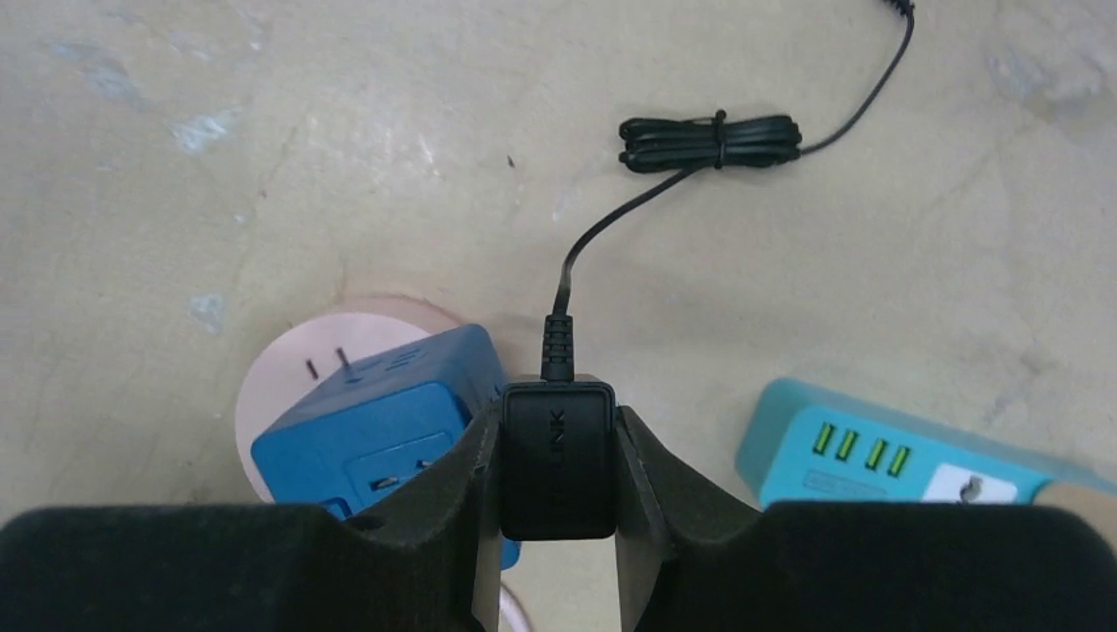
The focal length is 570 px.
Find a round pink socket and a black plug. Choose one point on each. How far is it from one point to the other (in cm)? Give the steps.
Round pink socket: pixel (378, 323), depth ≈ 21.1 cm
Black plug: pixel (556, 420), depth ≈ 12.5 cm
Offset in the image plane ≈ 7.1 cm
Depth offset = 21.1 - 12.5 = 8.6 cm
Distance = √(offset in the image plane² + depth offset²) = √(7.1² + 8.6²) = 11.2 cm
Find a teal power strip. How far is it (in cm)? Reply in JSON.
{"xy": [831, 448], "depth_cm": 21.3}
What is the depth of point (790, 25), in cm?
20.8
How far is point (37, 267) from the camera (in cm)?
22.8
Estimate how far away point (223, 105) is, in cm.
21.4
